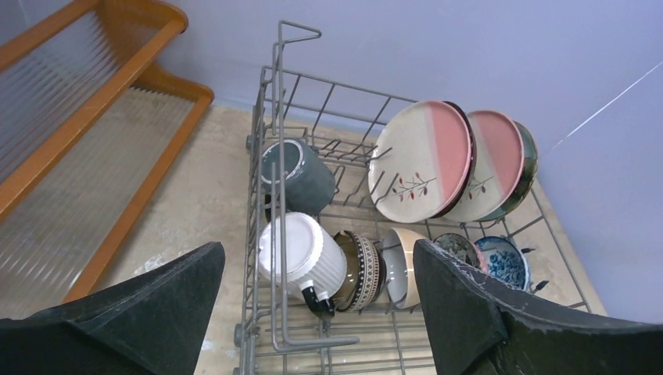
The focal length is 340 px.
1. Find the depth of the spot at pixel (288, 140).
47.6 centimetres.
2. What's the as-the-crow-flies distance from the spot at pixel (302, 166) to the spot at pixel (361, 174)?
roughly 27.1 centimetres
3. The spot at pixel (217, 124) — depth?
That's 63.9 centimetres.
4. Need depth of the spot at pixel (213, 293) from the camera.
About 13.5 centimetres.
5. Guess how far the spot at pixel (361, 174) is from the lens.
69.3 centimetres from the camera.
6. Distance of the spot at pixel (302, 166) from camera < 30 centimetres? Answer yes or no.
no
